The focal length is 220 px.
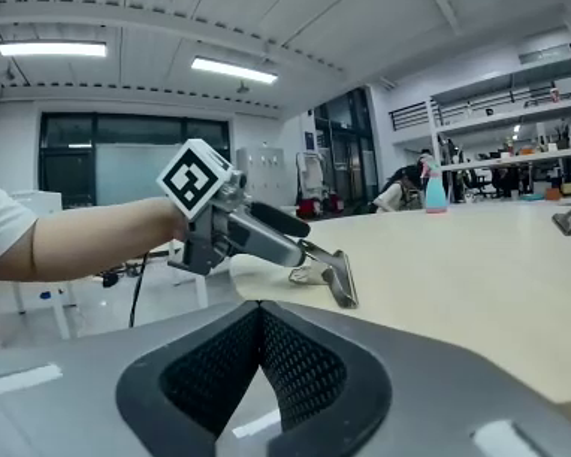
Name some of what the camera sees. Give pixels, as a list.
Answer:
- clip (329, 274)

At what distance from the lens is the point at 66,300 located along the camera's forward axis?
1587 mm

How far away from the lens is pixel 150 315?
5.522 ft

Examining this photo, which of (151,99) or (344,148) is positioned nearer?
(151,99)

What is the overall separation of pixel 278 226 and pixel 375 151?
567.1cm

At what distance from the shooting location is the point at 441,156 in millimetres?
2136

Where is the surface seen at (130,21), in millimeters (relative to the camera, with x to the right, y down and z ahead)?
(-1449, -1892, 1255)

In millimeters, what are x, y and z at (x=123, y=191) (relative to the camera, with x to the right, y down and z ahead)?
(-2828, -540, 3328)

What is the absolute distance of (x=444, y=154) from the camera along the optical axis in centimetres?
217.1

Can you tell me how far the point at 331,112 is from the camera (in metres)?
4.768

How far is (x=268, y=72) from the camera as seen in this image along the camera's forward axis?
8.074 ft

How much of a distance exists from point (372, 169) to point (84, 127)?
6.248 meters

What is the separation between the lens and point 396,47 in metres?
2.351

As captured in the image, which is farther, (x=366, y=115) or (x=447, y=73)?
(x=366, y=115)

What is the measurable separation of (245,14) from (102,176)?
3.428 m

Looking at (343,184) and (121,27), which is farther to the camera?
(343,184)

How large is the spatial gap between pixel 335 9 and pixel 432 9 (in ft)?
3.871

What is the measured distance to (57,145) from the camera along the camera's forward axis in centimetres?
252.5
